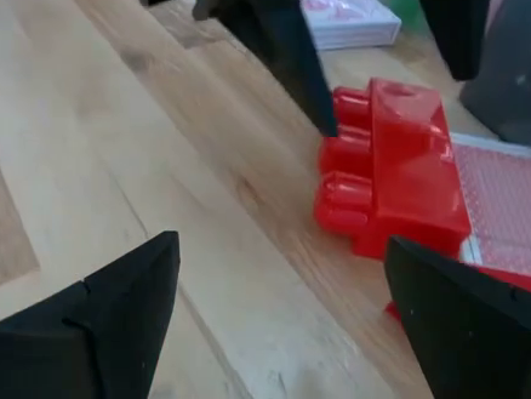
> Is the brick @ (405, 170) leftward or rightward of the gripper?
Right.
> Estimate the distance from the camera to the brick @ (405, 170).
17 cm.
